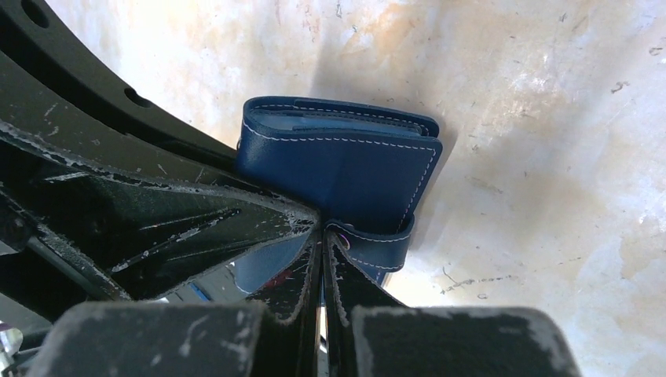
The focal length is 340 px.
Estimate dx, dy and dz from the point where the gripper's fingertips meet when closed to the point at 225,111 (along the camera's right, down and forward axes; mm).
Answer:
(-65, -72, 70)

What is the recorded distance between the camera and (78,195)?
0.341 feet

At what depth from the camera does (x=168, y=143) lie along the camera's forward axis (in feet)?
0.38

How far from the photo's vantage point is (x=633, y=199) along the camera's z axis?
10.4 cm

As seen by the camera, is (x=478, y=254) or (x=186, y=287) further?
(x=186, y=287)

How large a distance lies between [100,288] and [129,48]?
0.24 meters

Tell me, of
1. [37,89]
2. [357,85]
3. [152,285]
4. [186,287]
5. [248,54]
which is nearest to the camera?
[37,89]

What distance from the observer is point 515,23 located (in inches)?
4.40

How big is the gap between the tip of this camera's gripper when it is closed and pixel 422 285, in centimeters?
5.3

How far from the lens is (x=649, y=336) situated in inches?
4.35

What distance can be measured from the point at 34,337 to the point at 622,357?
19.7 cm

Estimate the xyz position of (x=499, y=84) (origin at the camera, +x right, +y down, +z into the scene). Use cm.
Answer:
(5.9, -3.8, 11.9)

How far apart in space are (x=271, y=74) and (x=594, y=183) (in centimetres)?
15.4

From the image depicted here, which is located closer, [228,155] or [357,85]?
[228,155]

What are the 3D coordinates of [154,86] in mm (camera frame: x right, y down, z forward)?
(-142, -82, 267)

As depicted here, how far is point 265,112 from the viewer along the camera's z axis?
0.12m

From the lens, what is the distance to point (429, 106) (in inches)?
5.38

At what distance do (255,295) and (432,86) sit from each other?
0.10 m

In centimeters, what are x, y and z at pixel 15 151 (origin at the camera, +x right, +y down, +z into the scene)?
(-8.0, -1.0, 8.5)

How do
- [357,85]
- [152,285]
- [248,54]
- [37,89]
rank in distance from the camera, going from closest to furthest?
[37,89]
[152,285]
[357,85]
[248,54]

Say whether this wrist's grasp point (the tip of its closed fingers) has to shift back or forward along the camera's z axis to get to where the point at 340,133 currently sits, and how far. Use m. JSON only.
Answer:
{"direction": "back", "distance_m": 0.033}

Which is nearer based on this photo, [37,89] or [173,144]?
[37,89]

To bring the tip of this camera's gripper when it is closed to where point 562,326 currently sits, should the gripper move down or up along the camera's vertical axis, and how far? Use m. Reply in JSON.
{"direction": "down", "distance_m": 0.030}

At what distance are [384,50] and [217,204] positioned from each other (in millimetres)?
92

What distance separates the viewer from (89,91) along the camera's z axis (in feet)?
0.33

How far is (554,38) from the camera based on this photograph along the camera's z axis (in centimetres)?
10.6

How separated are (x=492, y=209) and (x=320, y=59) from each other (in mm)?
103
